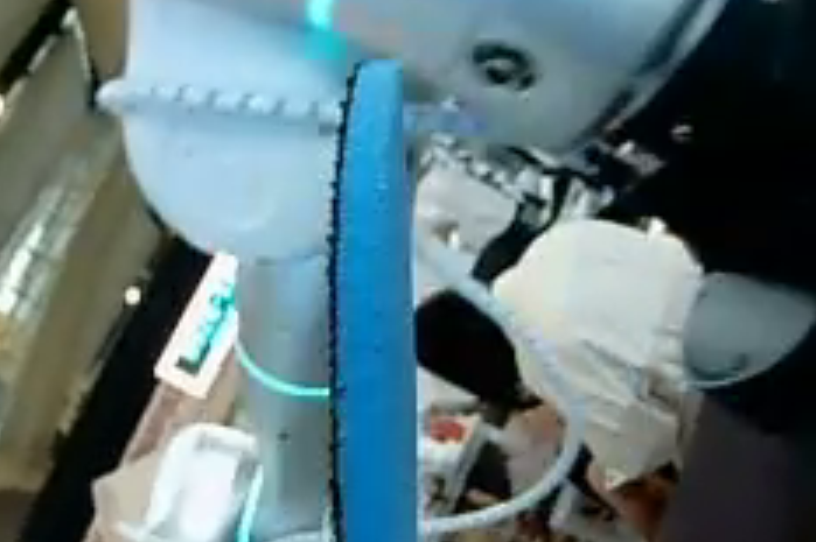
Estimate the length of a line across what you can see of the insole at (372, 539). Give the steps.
Physical size ≈ 1.0 cm
Opposite edges: (338, 540), (422, 538)
Size in the image = √((422 - 338)² + (540 - 538)²) = 84 px
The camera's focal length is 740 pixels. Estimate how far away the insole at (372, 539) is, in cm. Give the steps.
Depth = focal length × physical size / size in the image = 740 × 1.0 / 84 = 8.8 cm
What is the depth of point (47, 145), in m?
6.116
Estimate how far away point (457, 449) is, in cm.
272.0
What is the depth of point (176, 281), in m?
7.047
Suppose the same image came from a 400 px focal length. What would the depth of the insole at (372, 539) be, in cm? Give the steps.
Depth = focal length × physical size / size in the image = 400 × 1.0 / 84 = 4.8 cm
